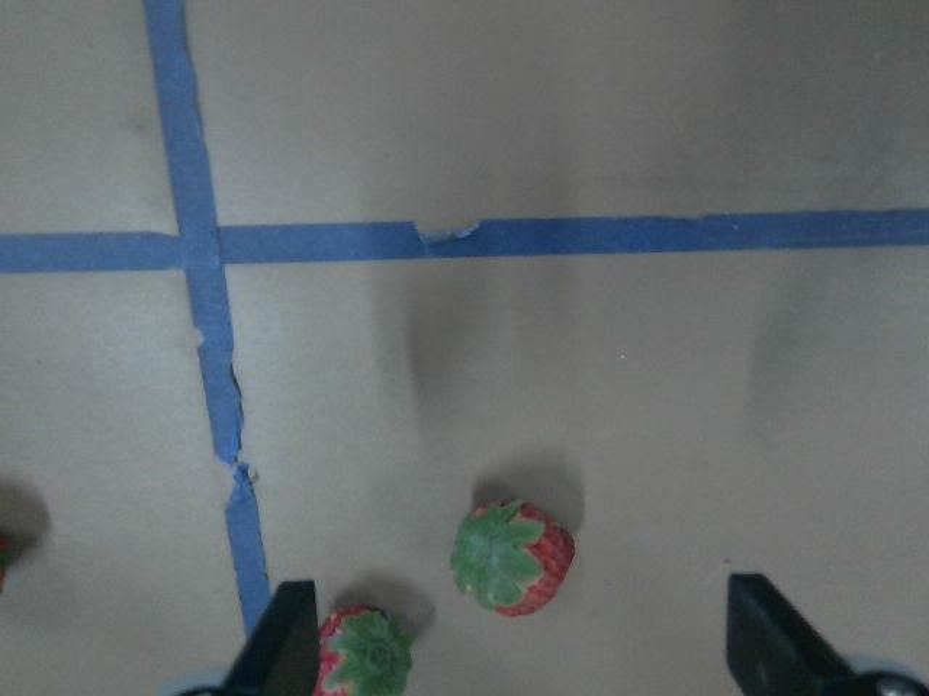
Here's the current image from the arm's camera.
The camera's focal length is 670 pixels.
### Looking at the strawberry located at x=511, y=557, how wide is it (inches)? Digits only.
1.2

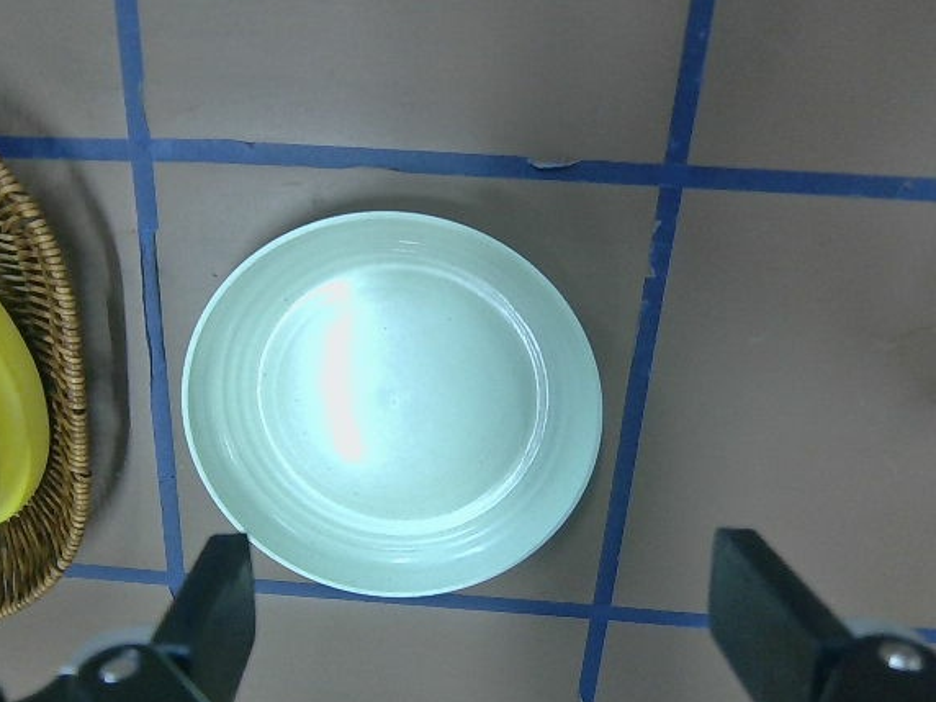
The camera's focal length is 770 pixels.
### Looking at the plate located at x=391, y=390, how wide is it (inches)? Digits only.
7.7

